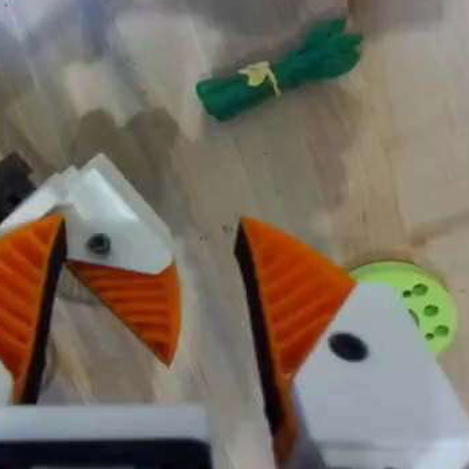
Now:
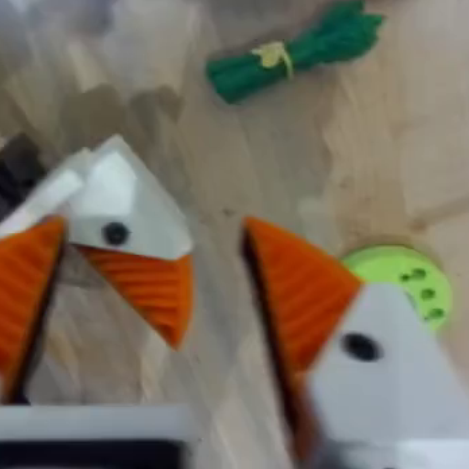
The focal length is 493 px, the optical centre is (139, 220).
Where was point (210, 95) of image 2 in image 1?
[203, 115]
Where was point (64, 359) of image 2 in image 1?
[69, 377]
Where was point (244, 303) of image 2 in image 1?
[245, 321]
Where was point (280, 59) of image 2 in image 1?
[267, 78]
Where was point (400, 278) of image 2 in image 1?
[402, 294]
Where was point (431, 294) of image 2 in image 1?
[435, 310]
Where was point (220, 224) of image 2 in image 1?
[219, 241]
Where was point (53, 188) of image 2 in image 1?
[27, 202]
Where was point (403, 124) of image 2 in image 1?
[395, 139]
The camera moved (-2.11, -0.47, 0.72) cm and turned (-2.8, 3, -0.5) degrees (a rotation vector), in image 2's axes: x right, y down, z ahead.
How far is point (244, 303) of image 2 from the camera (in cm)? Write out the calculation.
Same point in image 1: (245, 321)
Lens distortion: small
Without the rotation = (245, 321) rotated by (2.8, -3, 0.5) degrees = (217, 296)
Shift in x = 217 − 244 = -27 px
Pixels from centre = 217 − 139 = 78 px
Depth = (focal length × move right − pixels from centre × move ahead) / shift = (493 × (-2.11) − 78 × 0.72) / (-27) = (-1040.23 − 56.16) / (-27) = -1096.39 / (-27) = 40.6 cm
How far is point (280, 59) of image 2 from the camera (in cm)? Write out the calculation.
Same point in image 1: (267, 78)
Lens distortion: small
Without the rotation = (267, 78) rotated by (2.8, -3, 0.5) degrees = (243, 54)
Shift in x = 243 − 280 = -37 px
Pixels from centre = 243 − 139 = 104 px
Depth = (focal length × move right − pixels from centre × move ahead) / shift = (493 × (-2.11) − 104 × 0.72) / (-37) = (-1040.23 − 74.88) / (-37) = -1115.11 / (-37) = 30.1 cm
